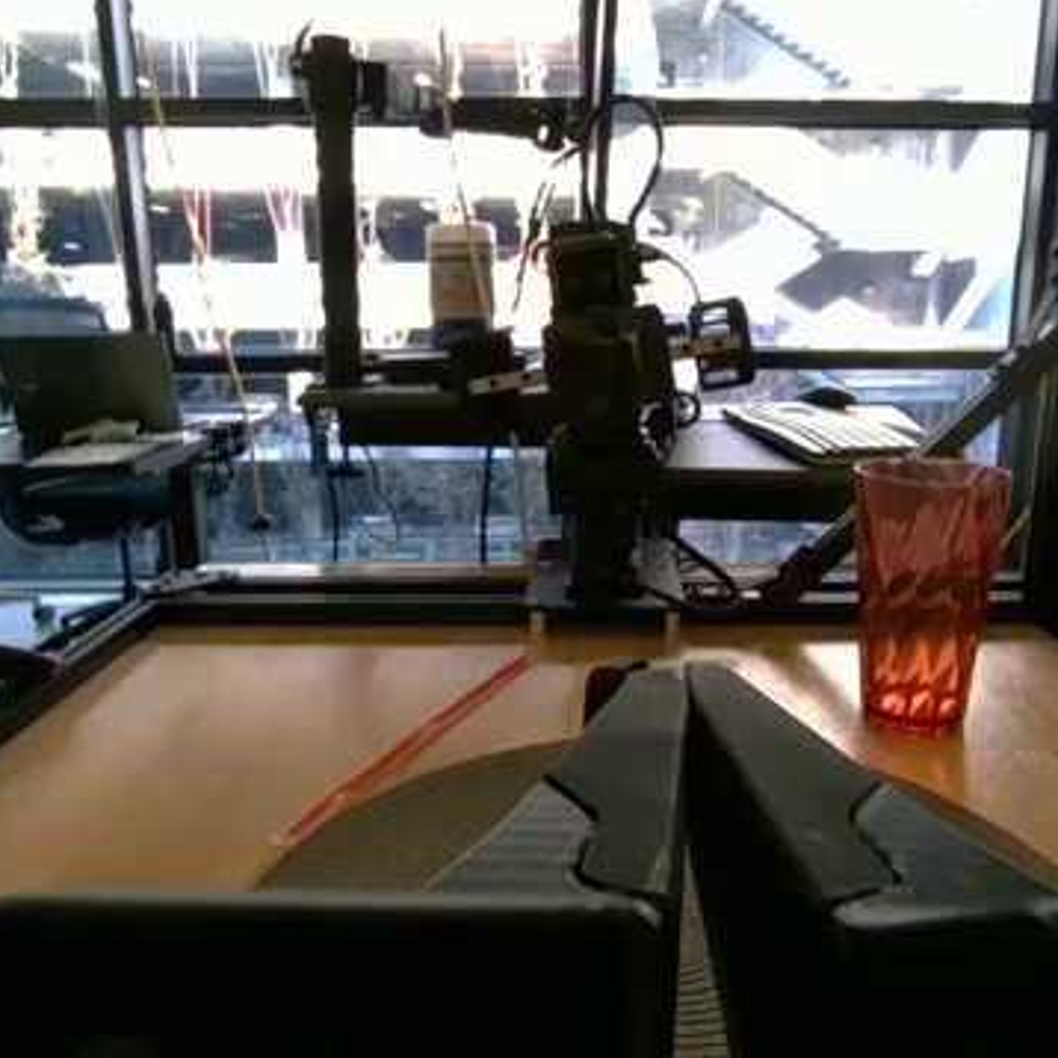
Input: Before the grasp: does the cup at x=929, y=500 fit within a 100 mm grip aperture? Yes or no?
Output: yes
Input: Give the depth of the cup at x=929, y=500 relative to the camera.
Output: The depth is 562 mm.
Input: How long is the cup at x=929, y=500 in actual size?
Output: Somewhere around 176 mm.
